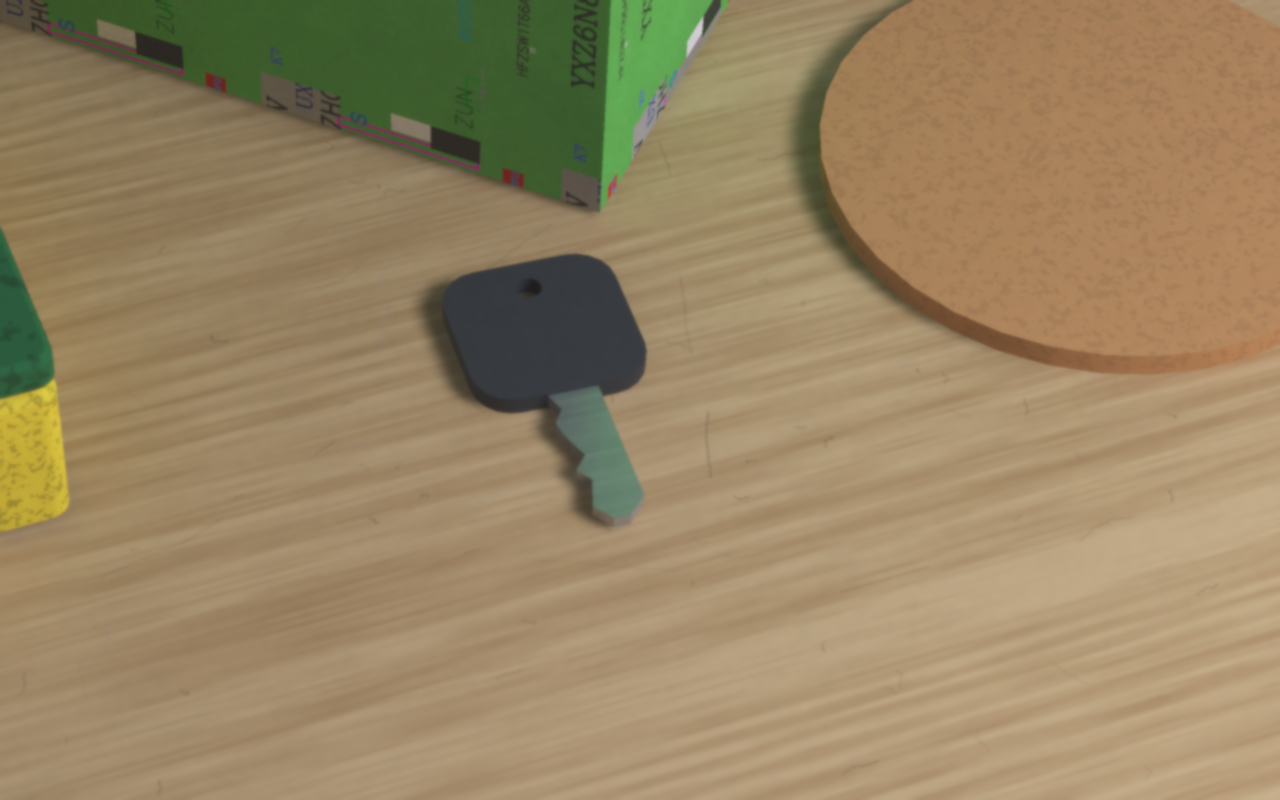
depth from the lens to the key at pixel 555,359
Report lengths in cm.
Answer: 51.6 cm
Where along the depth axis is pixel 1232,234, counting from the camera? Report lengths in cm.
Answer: 53.9 cm
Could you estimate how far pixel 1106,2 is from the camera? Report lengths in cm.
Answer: 57.5 cm
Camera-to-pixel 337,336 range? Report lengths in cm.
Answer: 52.2 cm
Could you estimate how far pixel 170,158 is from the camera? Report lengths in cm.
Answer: 54.6 cm
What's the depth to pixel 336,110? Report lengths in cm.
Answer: 54.8 cm
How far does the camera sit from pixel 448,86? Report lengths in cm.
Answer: 53.5 cm
